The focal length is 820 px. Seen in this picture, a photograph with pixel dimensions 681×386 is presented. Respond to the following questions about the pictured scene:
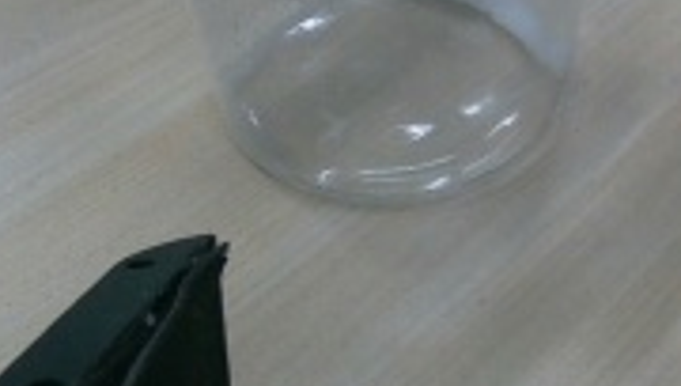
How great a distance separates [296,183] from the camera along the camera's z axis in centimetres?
17.0

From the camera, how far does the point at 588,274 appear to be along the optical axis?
14.9 cm

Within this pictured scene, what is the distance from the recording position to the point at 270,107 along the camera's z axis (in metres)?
0.160

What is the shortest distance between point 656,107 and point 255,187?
0.289 feet

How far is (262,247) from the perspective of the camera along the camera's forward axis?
6.41 inches

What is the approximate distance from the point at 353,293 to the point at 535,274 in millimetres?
34

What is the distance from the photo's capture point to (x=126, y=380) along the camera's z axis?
0.074 meters

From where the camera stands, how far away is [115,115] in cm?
19.2

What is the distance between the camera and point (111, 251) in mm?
167

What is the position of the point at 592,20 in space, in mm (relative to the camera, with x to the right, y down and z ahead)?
(62, -42, 195)

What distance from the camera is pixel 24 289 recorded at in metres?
0.163

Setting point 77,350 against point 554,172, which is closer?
point 77,350

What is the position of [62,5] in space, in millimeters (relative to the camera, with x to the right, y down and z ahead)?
(-69, -47, 221)

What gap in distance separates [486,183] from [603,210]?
0.080 ft

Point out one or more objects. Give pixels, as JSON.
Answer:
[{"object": "glass jar", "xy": [391, 13]}]

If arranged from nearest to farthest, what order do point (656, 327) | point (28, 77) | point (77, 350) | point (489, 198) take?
1. point (77, 350)
2. point (656, 327)
3. point (489, 198)
4. point (28, 77)

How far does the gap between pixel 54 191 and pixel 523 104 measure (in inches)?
3.86

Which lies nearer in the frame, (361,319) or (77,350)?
(77,350)
